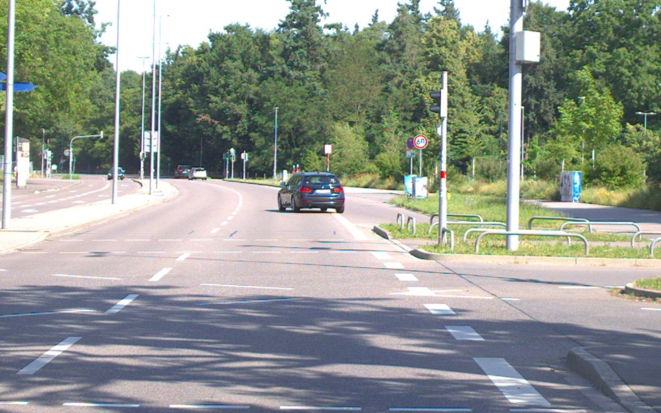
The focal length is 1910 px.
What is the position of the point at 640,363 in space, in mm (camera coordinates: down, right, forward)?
(1157, 2306, 14232)

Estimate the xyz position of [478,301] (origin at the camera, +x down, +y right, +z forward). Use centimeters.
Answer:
(108, 170, 2192)

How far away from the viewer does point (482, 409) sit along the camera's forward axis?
474 inches

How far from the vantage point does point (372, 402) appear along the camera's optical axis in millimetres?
12550

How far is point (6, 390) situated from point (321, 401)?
212 cm

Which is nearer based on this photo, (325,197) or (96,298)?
(96,298)

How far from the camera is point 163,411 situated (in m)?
11.8

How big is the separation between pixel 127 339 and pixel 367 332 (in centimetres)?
236

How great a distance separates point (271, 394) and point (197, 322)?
582cm

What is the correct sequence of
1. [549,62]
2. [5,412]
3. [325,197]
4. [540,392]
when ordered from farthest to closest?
[325,197] > [549,62] > [540,392] > [5,412]

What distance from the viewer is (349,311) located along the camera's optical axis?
20296 millimetres

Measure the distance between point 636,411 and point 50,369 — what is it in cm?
445

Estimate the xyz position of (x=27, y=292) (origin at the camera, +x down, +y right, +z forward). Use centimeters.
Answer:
(102, -359, 2273)

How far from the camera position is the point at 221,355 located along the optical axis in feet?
50.3

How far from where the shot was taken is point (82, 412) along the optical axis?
38.5 ft

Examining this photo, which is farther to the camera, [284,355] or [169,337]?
[169,337]

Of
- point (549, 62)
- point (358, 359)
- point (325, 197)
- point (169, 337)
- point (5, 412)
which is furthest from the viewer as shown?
point (325, 197)

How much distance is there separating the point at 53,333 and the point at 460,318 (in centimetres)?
439

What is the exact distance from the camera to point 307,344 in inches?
651

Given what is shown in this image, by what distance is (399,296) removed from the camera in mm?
22613

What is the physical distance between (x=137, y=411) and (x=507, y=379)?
10.8 ft

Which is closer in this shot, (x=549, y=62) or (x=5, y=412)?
(x=5, y=412)

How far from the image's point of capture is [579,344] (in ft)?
55.1
